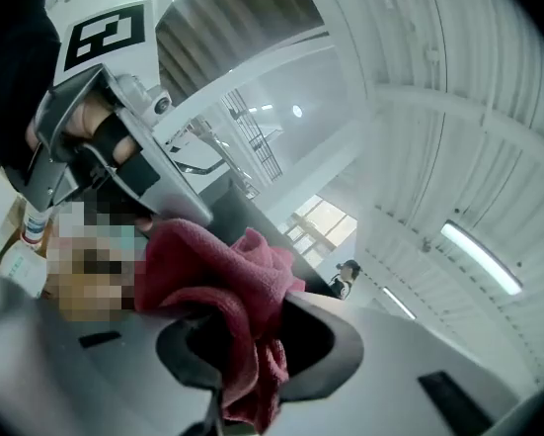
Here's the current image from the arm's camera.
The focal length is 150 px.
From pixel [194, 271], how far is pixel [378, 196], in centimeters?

Estimated: 289.4 centimeters.

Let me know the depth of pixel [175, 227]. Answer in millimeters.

The camera is 80 millimeters from pixel [175, 227].

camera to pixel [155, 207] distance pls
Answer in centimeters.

Depth: 9.2 centimeters.

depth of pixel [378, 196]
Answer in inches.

Somewhere near 89.1 inches.

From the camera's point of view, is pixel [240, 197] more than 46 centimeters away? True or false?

false

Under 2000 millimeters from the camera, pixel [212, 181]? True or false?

true

